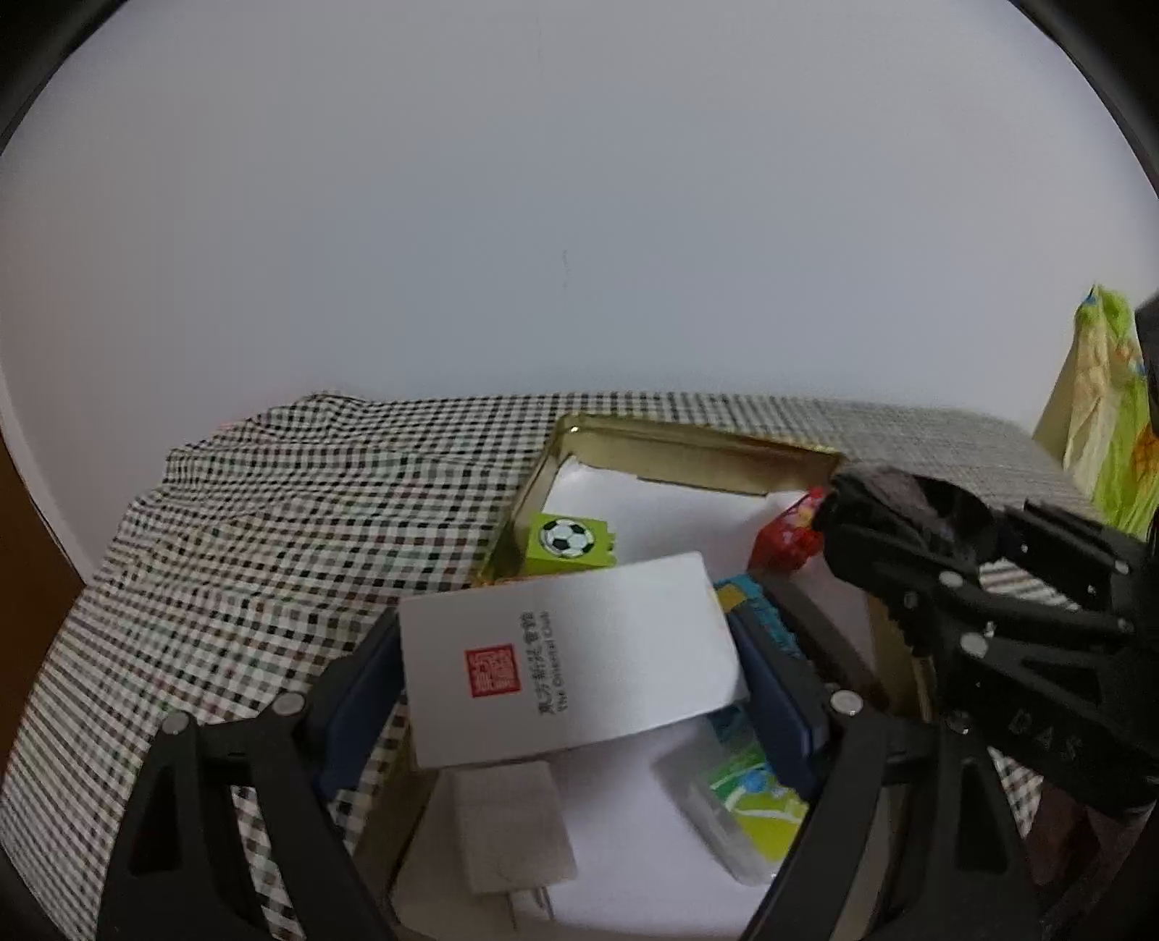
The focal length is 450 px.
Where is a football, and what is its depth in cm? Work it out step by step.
Position in the image: (565, 537)
Edges: (540, 529), (592, 547)
Span in the image = √((592 - 540)² + (547 - 529)²) = 55 px
Physical span ≈ 2.8 cm
Distance = focal length × physical span / span in the image = 450 × 2.8 / 55 = 22.9 cm
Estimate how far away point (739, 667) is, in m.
0.091
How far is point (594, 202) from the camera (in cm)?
33.5
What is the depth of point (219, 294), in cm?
34.3
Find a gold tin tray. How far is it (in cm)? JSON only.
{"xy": [666, 452], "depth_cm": 28.1}
